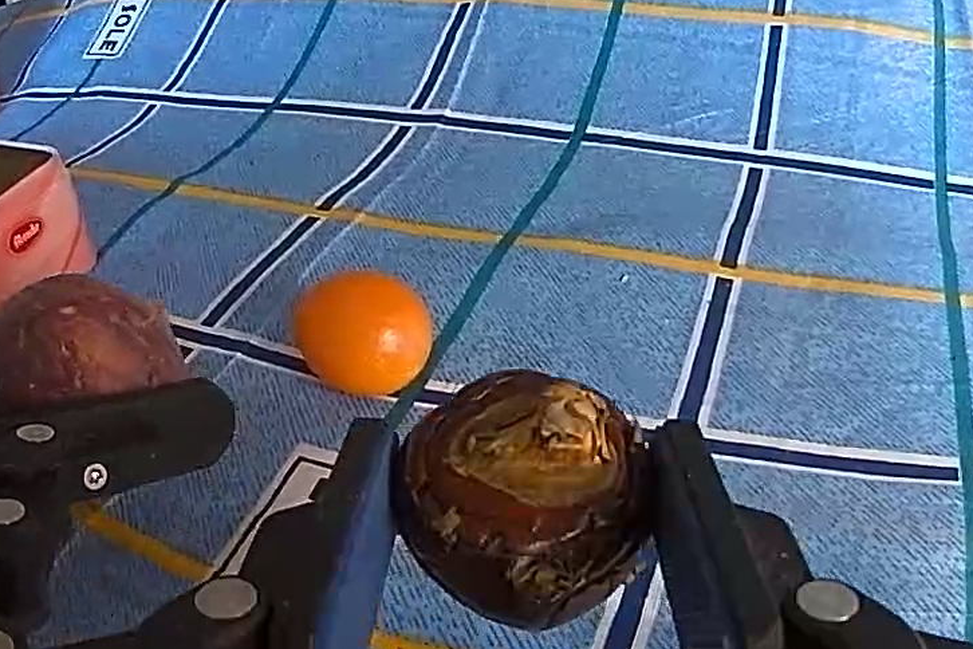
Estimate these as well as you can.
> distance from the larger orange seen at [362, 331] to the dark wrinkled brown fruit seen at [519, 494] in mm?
123 millimetres
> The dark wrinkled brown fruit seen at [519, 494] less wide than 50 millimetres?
Yes
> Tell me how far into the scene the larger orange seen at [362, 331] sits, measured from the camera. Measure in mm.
220 millimetres
